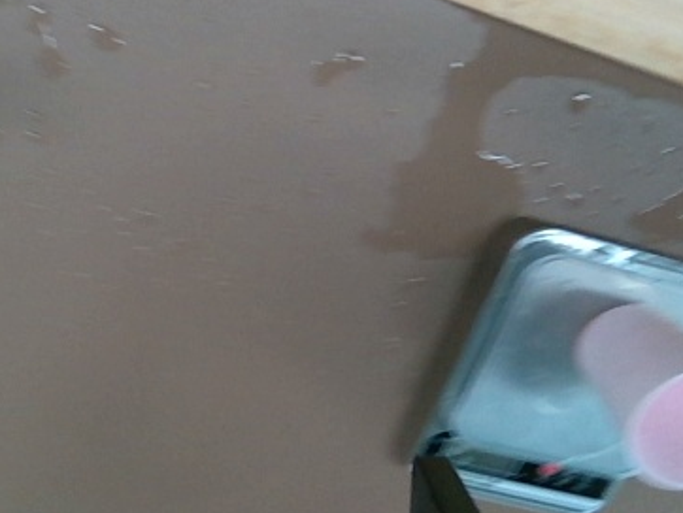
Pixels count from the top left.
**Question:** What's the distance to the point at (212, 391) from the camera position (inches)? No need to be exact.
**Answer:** Around 20 inches.

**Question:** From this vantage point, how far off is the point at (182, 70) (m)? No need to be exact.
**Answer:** Around 0.40 meters.

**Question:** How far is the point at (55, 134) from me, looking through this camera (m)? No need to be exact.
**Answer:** Around 0.41 meters.

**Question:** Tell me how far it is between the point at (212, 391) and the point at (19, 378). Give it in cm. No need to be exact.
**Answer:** Around 13 centimeters.

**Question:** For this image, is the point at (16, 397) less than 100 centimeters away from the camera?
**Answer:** Yep.

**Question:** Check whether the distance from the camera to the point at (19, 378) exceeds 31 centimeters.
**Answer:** Yep.

